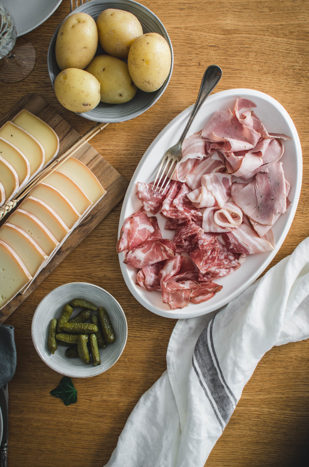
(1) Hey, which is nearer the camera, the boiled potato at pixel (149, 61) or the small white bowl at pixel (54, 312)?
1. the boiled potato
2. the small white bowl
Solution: 1
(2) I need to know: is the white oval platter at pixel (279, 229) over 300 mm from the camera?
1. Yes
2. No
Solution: 1
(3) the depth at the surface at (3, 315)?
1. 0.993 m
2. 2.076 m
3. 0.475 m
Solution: 3
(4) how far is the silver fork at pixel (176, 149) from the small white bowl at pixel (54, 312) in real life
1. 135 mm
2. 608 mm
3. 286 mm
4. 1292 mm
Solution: 3
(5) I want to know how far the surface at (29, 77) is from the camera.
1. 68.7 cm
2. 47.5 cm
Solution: 2
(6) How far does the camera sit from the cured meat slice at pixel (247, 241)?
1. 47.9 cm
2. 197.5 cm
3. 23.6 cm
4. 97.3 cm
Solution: 1
